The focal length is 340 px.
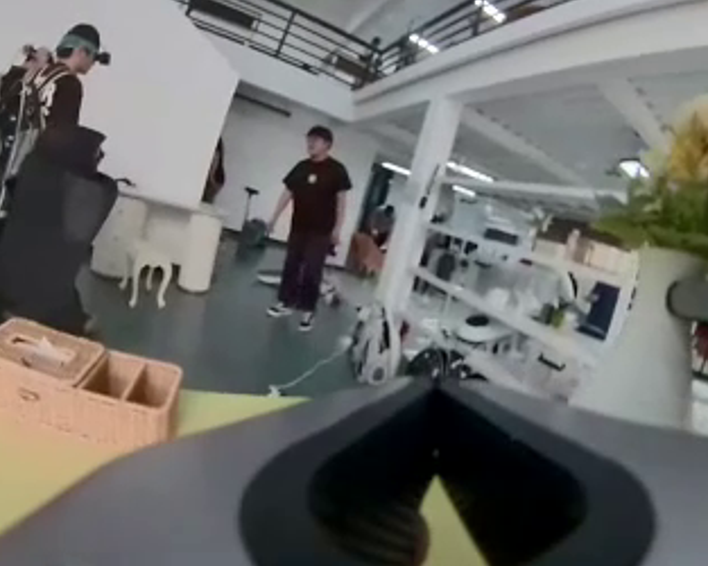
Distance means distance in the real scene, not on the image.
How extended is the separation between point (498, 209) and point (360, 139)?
347.1 cm

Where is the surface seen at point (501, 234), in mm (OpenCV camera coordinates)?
(1001, -317, 2175)

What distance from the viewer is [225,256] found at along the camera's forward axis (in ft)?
13.597

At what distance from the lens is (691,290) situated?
16.1 cm

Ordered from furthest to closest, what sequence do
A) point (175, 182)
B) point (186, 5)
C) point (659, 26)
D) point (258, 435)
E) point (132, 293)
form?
1. point (186, 5)
2. point (175, 182)
3. point (132, 293)
4. point (659, 26)
5. point (258, 435)

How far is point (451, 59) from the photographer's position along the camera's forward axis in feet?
8.162

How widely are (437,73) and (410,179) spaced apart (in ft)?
3.545

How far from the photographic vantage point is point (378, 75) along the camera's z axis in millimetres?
4282

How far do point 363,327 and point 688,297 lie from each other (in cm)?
238.1

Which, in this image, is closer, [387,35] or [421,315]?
[421,315]

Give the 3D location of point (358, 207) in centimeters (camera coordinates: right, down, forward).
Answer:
(5.4, -121.7, 545.2)

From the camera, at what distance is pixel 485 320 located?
2.349 metres

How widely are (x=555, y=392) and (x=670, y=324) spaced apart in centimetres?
192.1

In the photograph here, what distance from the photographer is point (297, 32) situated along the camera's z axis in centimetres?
392.0

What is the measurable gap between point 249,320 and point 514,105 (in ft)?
10.386

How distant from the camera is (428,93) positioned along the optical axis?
2876 millimetres

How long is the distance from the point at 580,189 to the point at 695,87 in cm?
146.7

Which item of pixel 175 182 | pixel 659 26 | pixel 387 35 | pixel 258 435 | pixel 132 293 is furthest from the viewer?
pixel 387 35

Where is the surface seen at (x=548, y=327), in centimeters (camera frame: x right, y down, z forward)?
(117.9, 31.2, 190.9)

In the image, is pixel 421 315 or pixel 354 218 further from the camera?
pixel 354 218

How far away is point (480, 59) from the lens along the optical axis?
2.244m

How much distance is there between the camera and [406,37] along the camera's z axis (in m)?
3.748
